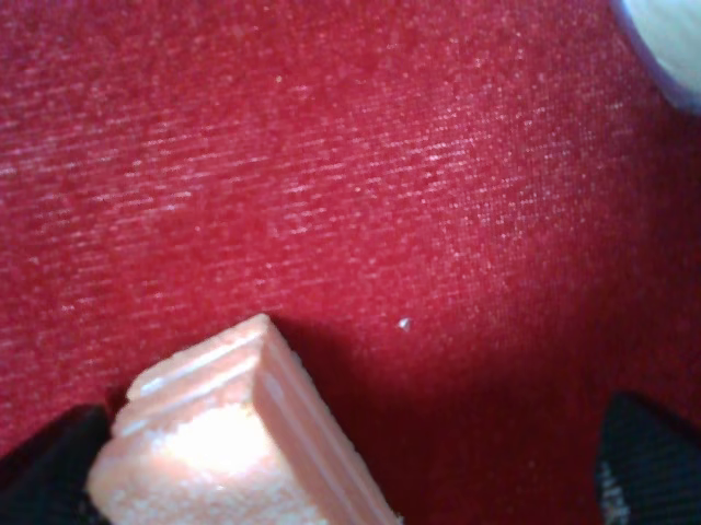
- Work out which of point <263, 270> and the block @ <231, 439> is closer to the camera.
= block @ <231, 439>
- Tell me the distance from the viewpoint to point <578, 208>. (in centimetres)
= 11.8
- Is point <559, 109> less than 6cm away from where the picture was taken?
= no
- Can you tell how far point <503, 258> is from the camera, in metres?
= 0.120
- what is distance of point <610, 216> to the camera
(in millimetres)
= 119
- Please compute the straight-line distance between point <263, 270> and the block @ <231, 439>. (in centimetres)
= 3.6
